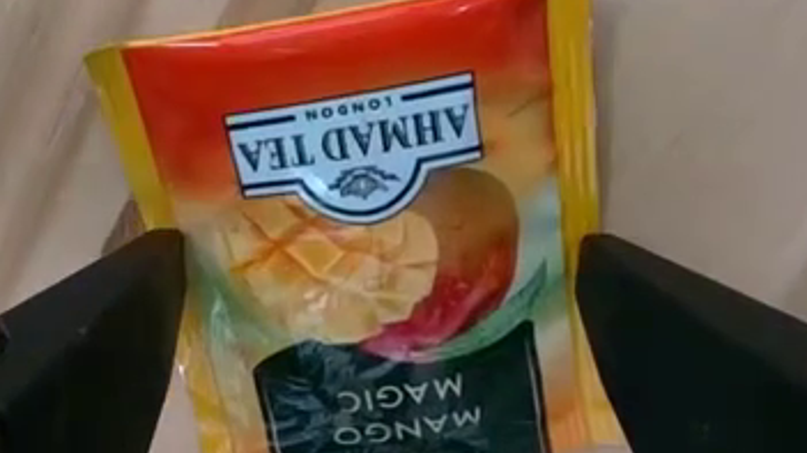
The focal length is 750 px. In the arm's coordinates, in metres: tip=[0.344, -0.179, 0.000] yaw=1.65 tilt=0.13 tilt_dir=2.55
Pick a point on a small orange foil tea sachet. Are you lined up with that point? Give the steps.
Small orange foil tea sachet: at (355, 143)
Where the gripper would land: (396, 271)
Error right in the image ≈ -0.007 m
Error up in the image ≈ 0.022 m
Image right, in the arm's axes = (cos(yaw), sin(yaw)) = (cos(1.65), sin(1.65)) = (-0.079, 0.997)
Image up, in the arm's axes = (-sin(yaw), cos(yaw)) = (-0.997, -0.079)
Move = error right × image right + error up × image up = -0.007 × (-0.079, 0.997) + 0.022 × (-0.997, -0.079) = (-0.021, -0.009) m
Target = tip + move = (0.344, -0.179) + (-0.021, -0.009) = (0.323, -0.188) m
Distance to move = √((-0.021)² + (-0.009)²) = 0.023 m
Lined up (within 0.02 m)? 0.023 ≥ 0.02, so no
